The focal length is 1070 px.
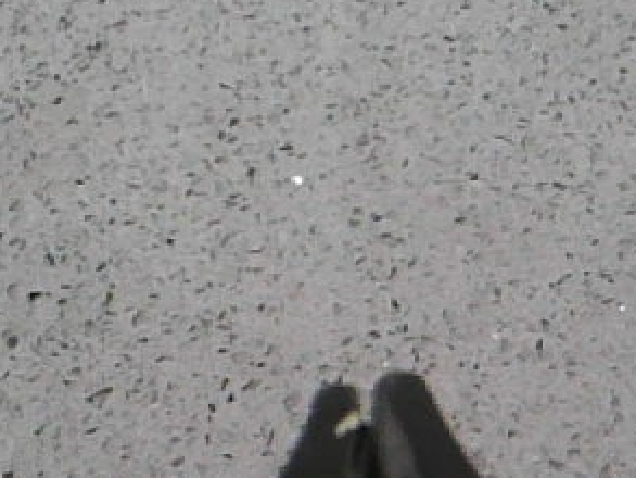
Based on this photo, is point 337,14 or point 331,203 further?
point 337,14

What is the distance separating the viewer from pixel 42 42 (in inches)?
10.72

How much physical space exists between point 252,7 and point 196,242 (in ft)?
0.228

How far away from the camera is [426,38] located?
0.274 m

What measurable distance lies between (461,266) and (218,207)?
0.191 ft

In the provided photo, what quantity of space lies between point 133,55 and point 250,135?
0.038 m

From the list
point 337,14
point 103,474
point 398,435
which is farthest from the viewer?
point 337,14

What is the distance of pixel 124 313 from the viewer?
0.784ft

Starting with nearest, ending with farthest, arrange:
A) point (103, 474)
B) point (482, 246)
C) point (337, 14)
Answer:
1. point (103, 474)
2. point (482, 246)
3. point (337, 14)

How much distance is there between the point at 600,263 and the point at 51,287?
0.408ft

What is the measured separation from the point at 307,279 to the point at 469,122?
0.059m

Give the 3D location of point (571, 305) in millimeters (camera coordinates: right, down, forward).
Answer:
(57, 15, 240)

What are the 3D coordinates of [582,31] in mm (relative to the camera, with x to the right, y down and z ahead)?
(70, -54, 276)

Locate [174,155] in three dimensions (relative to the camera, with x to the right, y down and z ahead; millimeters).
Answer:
(-34, -20, 258)

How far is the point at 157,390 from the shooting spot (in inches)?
9.09

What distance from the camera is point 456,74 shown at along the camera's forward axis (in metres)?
0.269

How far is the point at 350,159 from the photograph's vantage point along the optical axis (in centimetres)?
25.7

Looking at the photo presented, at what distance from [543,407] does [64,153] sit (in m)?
0.126

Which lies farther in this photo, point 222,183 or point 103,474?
point 222,183

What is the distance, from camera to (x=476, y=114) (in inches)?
10.38

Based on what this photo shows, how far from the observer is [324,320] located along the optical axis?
0.782 feet

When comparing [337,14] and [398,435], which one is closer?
[398,435]

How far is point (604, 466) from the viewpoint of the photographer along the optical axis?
0.735ft
